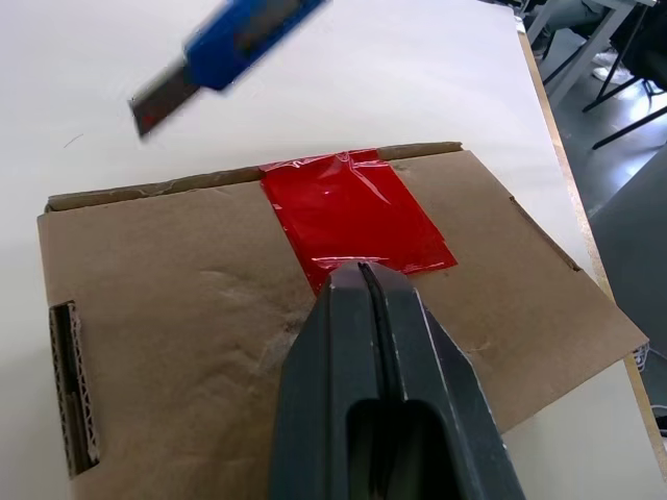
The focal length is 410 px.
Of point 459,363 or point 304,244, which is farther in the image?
point 304,244

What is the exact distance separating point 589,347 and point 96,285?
0.432 feet

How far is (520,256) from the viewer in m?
0.136

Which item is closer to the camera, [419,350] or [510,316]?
[419,350]

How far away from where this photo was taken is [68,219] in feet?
0.354

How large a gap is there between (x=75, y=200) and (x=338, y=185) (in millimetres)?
79

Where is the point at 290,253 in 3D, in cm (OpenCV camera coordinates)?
(-1.2, 0.1, 11.5)

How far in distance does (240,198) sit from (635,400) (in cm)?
20.6

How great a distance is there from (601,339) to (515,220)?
50 millimetres

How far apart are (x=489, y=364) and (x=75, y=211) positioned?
11.7cm

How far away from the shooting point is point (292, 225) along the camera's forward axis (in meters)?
0.123

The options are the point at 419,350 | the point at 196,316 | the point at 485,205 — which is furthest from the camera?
the point at 485,205

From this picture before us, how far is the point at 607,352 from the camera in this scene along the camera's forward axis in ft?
0.380

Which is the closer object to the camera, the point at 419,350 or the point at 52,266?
the point at 419,350

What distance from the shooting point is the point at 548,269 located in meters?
0.135

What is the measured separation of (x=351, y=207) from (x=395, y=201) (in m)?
0.017

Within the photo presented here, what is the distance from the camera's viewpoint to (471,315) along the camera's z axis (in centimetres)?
11.5

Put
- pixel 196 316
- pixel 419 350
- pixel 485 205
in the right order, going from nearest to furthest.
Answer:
pixel 419 350, pixel 196 316, pixel 485 205

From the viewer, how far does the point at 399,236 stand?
0.429 ft

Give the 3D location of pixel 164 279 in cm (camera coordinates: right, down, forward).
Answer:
(-4.1, 0.7, 10.1)

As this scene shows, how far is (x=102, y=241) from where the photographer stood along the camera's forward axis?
105 mm

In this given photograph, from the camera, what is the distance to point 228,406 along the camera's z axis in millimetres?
85

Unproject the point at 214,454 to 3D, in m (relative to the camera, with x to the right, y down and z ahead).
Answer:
(-0.023, 0.039, 0.078)
